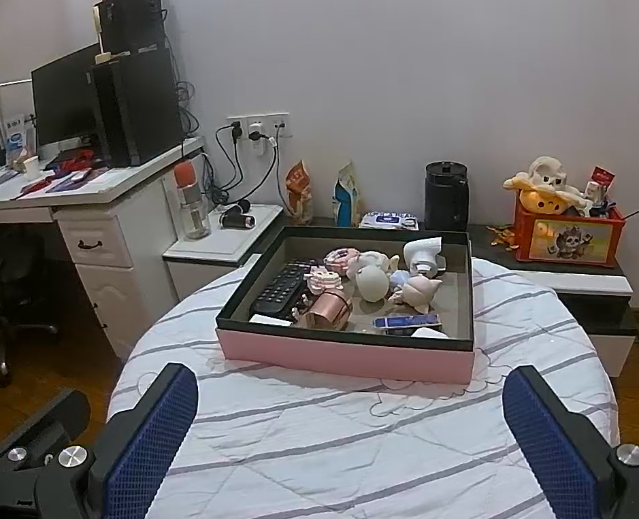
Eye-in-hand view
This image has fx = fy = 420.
### How far off is the spot at pixel 213,133 from whoever took this picture in feet?
Approx. 4.9 feet

### Depth to the spot at pixel 385,192, please. In feet, please.
Approx. 4.7 feet

### From the camera's point of view, which is nearer: the spot at pixel 531,505 or the spot at pixel 297,122?
The spot at pixel 531,505

### Please report the distance between the lens and the spot at pixel 620,141. In feet, please.
Approx. 3.5 feet

### Estimate the camera's range to the spot at pixel 587,128. In feet, please.
Approx. 3.6 feet

### Give me the range from the camera to the spot at pixel 484,184. In feet, please.
Approx. 4.3 feet

